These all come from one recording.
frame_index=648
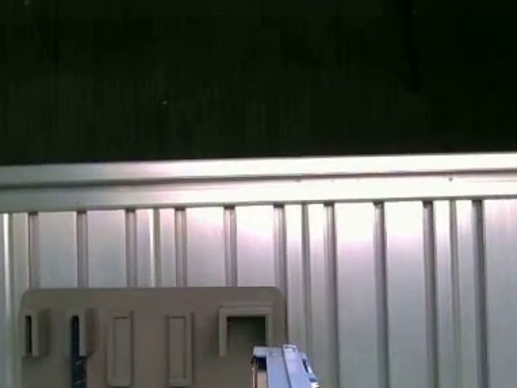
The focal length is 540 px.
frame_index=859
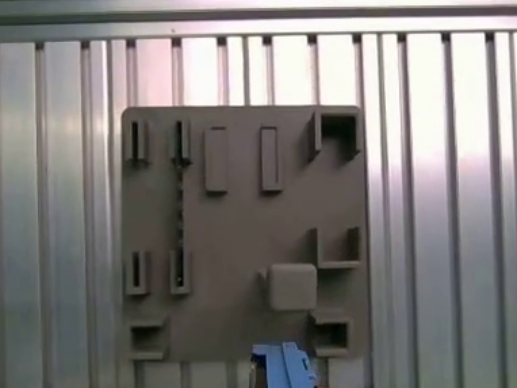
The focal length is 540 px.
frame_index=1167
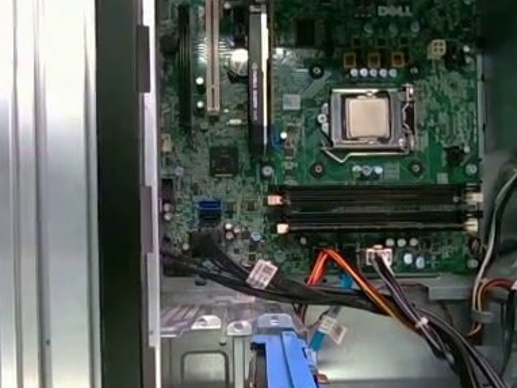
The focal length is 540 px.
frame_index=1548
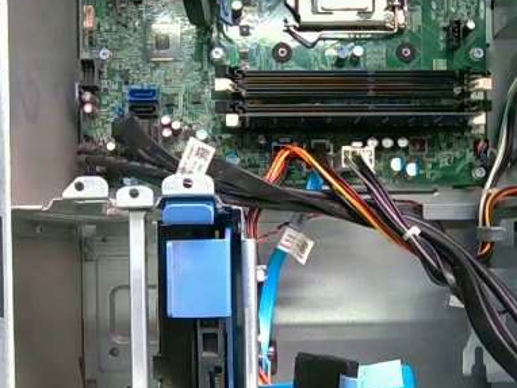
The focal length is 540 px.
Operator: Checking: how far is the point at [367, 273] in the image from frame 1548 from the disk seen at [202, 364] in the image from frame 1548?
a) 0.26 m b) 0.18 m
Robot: b
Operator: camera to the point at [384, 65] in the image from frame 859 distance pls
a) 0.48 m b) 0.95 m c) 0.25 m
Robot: a
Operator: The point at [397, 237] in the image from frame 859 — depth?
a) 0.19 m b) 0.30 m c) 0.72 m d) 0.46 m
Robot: d
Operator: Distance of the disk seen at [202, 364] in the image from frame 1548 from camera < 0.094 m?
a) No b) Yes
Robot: a
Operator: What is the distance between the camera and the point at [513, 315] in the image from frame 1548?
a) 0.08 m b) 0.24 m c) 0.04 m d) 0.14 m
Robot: b
